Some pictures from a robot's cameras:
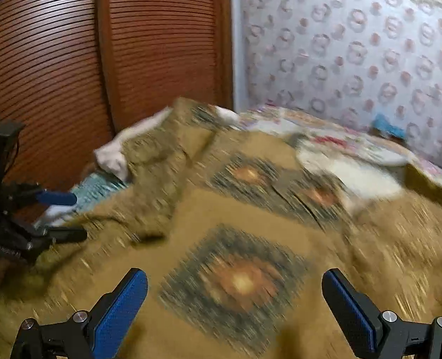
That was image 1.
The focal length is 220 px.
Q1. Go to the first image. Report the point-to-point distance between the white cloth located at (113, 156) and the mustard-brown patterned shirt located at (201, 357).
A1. About 317 mm, straight-line.

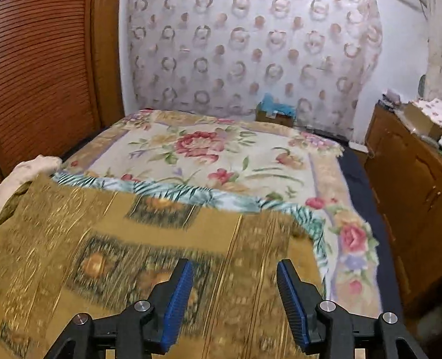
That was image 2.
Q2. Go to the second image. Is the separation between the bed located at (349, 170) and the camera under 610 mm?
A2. no

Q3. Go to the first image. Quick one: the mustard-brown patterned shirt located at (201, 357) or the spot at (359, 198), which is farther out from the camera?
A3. The spot at (359, 198) is farther.

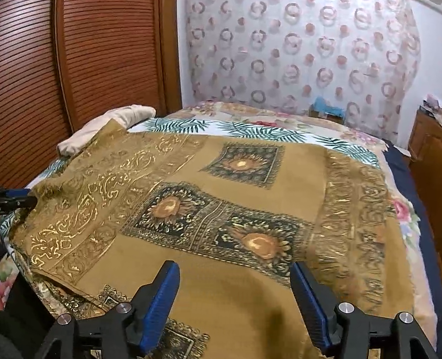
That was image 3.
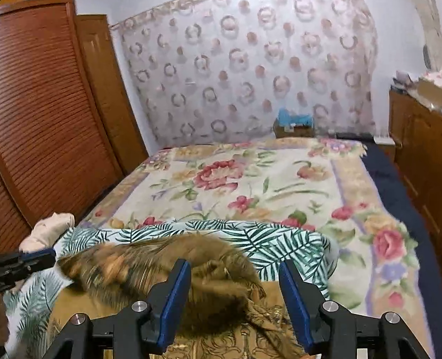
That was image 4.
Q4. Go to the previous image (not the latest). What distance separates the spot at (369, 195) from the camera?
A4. Looks like 205 mm.

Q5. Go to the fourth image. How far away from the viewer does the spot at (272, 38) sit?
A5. Approximately 1459 mm.

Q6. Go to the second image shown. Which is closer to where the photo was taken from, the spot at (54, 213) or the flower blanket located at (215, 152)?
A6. Should be the spot at (54, 213).

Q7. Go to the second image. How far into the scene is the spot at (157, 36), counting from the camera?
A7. It's about 1661 mm away.

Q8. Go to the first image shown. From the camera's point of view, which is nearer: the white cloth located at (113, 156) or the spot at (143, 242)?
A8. That's the spot at (143, 242).

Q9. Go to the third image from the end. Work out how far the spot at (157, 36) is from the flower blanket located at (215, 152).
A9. Around 1514 mm, point to point.

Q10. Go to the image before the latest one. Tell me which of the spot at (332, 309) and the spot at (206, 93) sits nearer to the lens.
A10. The spot at (332, 309) sits closer.

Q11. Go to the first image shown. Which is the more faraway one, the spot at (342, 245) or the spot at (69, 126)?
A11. The spot at (69, 126).

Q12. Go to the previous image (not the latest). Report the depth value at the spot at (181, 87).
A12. Roughly 2311 mm from the viewpoint.

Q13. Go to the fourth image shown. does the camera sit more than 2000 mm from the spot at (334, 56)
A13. no

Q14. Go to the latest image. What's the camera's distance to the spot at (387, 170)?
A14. It's about 774 mm away.

